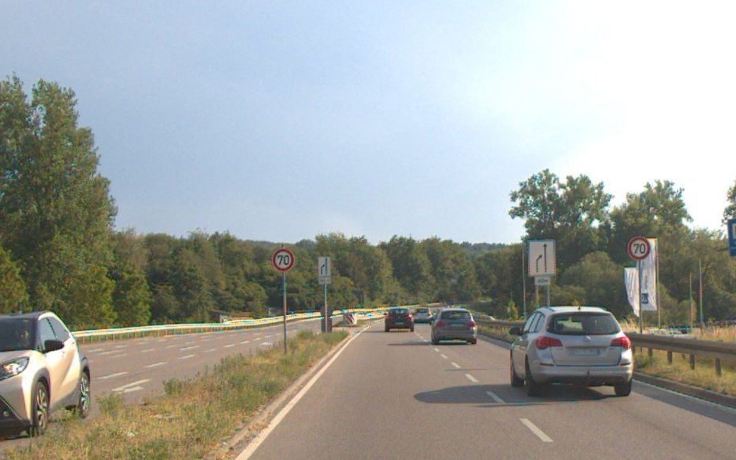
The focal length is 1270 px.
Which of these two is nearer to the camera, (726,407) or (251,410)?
(251,410)

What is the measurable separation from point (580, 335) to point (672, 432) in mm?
5064

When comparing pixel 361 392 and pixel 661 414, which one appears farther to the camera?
pixel 361 392

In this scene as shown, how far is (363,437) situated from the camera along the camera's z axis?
15.0 meters

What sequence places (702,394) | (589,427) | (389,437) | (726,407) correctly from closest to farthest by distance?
1. (389,437)
2. (589,427)
3. (726,407)
4. (702,394)

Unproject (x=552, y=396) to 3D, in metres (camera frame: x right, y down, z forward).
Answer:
(3.17, 2.71, 21.40)

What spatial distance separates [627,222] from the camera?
108 ft

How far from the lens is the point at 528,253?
2321 inches

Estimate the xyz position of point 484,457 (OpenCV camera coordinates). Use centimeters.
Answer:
(121, 226, 1308)

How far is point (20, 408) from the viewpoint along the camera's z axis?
15376 millimetres

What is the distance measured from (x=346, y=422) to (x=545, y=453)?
13.4 feet

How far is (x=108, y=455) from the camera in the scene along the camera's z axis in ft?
37.3

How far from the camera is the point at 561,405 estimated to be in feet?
64.2

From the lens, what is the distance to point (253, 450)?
13620 millimetres

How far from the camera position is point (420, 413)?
18.2 meters

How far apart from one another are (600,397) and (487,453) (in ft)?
27.2

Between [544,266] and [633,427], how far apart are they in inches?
1700

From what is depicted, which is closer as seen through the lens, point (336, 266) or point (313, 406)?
point (313, 406)

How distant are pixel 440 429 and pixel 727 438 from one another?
141 inches

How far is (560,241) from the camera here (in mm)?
58730

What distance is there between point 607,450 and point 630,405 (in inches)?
234

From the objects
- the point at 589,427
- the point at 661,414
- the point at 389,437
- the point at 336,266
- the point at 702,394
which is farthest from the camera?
the point at 336,266

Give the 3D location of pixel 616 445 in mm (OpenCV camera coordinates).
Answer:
(2781, 2294, 13949)
